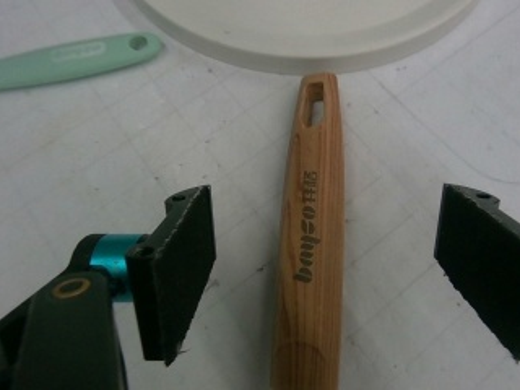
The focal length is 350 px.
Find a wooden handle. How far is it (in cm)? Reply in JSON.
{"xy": [311, 239], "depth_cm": 11.7}
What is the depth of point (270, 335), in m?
0.13
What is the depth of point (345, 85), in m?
0.16
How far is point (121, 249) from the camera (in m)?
0.08
